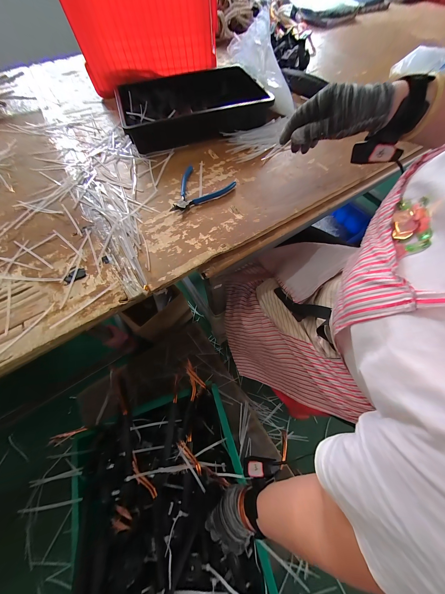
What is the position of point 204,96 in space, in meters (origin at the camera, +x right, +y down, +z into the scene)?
(-0.054, -0.602, 0.582)

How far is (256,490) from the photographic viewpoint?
1.187 ft

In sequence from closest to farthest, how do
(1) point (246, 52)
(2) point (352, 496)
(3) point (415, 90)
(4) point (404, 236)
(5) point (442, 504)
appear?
(5) point (442, 504) < (2) point (352, 496) < (4) point (404, 236) < (3) point (415, 90) < (1) point (246, 52)

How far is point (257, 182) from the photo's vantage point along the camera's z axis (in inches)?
17.00

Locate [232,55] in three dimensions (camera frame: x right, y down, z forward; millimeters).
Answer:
(25, -599, 480)

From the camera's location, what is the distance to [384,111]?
266 mm

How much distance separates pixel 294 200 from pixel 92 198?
0.431 meters

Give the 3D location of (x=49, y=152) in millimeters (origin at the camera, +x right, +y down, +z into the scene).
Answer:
(-444, -369, 496)

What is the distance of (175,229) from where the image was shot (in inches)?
14.94

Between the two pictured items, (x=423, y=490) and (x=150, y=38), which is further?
(x=150, y=38)

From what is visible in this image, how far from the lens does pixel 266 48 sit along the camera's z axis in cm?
48.8

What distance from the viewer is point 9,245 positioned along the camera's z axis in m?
0.367

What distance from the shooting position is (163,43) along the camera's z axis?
0.531m

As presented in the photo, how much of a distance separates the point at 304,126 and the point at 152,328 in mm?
799

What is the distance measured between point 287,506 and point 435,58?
1.203m

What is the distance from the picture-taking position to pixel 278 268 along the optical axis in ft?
1.825

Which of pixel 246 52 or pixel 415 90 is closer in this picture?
pixel 415 90

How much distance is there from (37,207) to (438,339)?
64.0 centimetres

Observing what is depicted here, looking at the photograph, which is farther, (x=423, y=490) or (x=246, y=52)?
(x=246, y=52)

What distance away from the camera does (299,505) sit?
262 mm

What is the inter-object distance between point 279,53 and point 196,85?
28.7 centimetres

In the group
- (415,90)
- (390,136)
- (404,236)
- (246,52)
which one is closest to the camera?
(404,236)

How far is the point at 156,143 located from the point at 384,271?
0.542m
